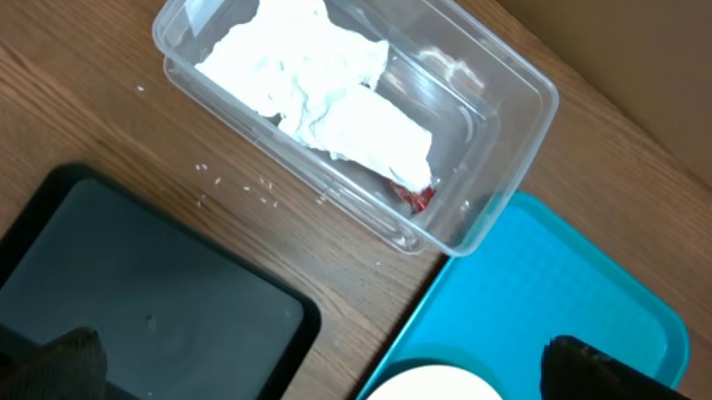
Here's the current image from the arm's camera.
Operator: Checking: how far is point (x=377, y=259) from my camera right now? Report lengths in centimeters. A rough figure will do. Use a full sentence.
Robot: From the viewpoint of this photo, point (x=377, y=259) is 47 centimeters away.
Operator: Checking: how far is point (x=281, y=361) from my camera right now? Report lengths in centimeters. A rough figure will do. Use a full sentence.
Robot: From the viewpoint of this photo, point (x=281, y=361) is 44 centimeters away.
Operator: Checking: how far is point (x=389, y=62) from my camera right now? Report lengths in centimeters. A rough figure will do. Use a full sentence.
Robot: From the viewpoint of this photo, point (x=389, y=62) is 48 centimeters away.
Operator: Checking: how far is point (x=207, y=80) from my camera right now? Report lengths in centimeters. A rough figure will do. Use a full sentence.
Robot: From the viewpoint of this photo, point (x=207, y=80) is 38 centimeters away.
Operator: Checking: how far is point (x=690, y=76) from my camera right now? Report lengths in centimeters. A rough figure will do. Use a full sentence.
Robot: From the viewpoint of this photo, point (x=690, y=76) is 47 centimeters away.
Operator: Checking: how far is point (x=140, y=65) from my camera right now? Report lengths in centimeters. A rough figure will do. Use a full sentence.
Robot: From the viewpoint of this photo, point (x=140, y=65) is 42 centimeters away.
